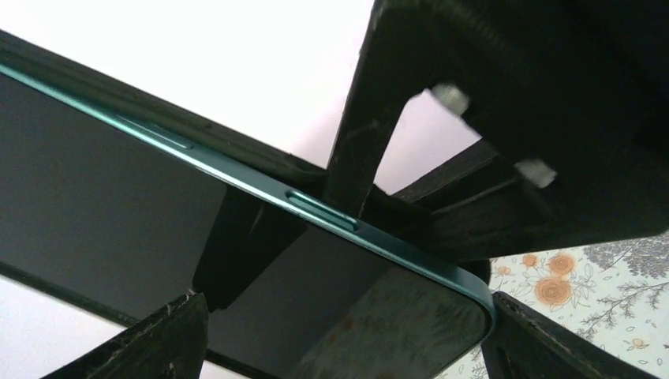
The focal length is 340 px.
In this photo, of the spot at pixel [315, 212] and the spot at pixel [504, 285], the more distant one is the spot at pixel [504, 285].
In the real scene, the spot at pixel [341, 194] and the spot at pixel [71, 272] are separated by 10.2 centimeters, point to point.
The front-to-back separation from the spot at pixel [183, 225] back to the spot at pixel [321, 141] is 36.0 centimeters.
